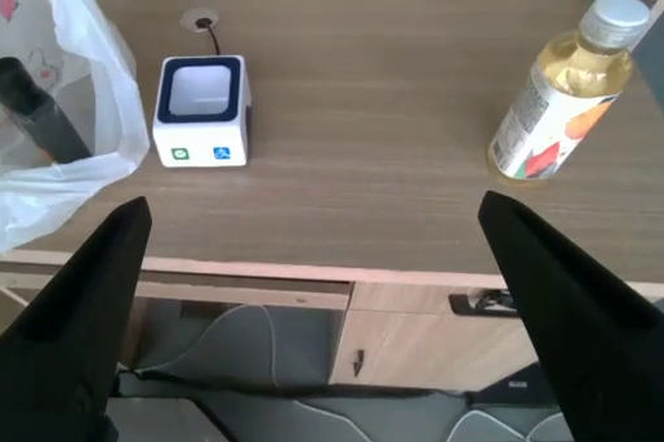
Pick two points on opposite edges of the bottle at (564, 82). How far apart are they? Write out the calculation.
True span: about 7.4 cm
Edges: (536, 59), (603, 114)
Span in the image = sqrt((603 - 536)^2 + (114 - 59)^2) = 87 px
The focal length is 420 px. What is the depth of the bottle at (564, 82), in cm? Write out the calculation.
Depth = focal length * true span / span in the image = 420 * 7.4 / 87 = 35.7 cm
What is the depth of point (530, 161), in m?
0.416
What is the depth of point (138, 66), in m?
0.577
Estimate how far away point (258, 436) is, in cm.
99.3
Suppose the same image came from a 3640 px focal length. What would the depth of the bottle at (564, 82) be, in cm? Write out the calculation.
Depth = focal length * true span / span in the image = 3640 * 7.4 / 87 = 309.6 cm
